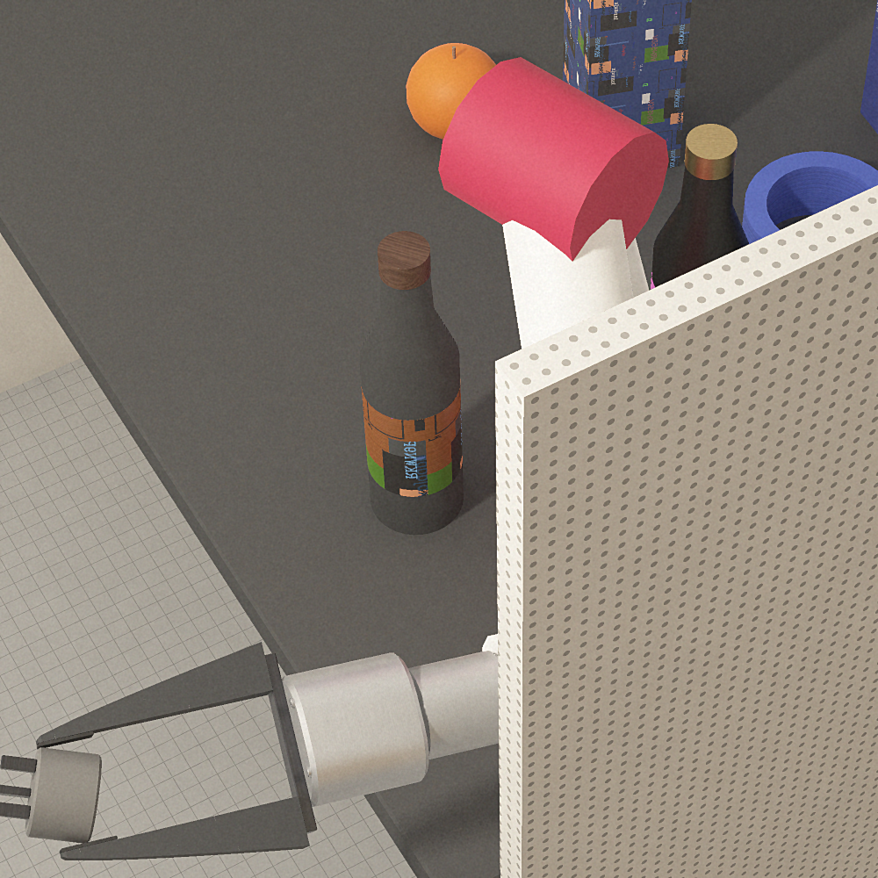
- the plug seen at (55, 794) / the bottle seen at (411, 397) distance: 0.38 m
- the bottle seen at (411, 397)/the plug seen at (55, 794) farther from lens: The bottle
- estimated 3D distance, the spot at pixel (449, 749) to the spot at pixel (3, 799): 1.18 m
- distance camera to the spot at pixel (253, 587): 1.48 m
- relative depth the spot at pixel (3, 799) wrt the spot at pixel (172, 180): 0.55 m
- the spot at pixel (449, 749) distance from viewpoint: 1.17 m
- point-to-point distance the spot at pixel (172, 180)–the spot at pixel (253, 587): 0.37 m
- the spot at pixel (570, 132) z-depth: 1.15 m
